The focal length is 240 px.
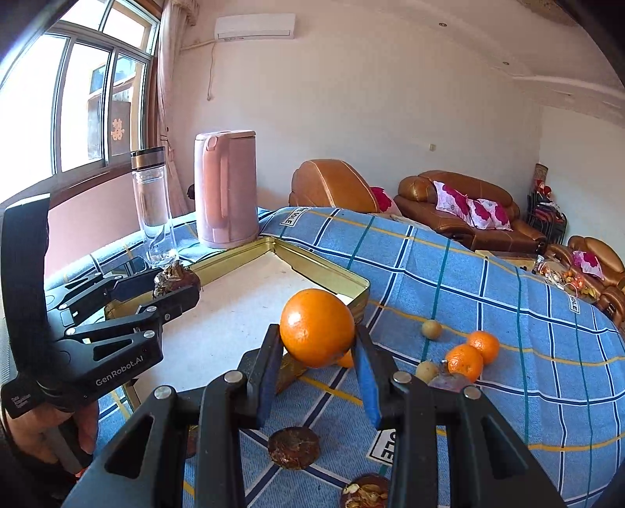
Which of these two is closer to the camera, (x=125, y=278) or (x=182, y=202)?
(x=125, y=278)

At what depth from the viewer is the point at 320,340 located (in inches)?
3.82

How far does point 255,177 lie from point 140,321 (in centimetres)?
39.1

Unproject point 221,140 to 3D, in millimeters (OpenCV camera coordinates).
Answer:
(-147, -202, 316)

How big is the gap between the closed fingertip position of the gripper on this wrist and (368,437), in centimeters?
12.1

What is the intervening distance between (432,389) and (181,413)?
0.088 metres

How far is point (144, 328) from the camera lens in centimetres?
11.5

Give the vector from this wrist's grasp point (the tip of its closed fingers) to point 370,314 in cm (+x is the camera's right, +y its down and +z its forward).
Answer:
(7.2, 2.4, 18.1)

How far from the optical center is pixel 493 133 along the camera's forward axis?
2225 mm

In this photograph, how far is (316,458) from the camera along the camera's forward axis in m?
0.136

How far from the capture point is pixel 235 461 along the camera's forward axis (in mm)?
44

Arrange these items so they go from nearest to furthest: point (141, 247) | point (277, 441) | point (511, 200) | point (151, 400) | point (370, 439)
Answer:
point (151, 400) → point (277, 441) → point (370, 439) → point (141, 247) → point (511, 200)

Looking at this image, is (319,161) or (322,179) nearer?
(322,179)

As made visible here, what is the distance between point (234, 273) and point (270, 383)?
28.9 centimetres

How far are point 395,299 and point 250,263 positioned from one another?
229 millimetres

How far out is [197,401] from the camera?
0.066 meters

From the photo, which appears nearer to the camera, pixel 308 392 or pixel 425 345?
pixel 308 392

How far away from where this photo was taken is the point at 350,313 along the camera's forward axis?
0.356ft

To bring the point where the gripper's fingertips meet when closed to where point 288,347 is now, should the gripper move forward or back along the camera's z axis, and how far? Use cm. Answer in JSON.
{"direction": "back", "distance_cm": 2.6}

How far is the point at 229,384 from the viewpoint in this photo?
2.81 inches

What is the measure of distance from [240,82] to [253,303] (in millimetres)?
2460

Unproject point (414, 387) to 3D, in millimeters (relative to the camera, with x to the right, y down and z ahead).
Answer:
(34, 40, 70)

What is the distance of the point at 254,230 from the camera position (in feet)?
1.591

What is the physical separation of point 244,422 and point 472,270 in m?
0.398

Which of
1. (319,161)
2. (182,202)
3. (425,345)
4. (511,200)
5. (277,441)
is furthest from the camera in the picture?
(511,200)

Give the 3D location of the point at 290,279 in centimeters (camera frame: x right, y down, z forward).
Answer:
(-3.8, 1.6, 35.5)

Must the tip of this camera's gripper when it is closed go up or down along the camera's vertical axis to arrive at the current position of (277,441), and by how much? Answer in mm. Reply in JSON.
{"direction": "down", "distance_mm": 90}
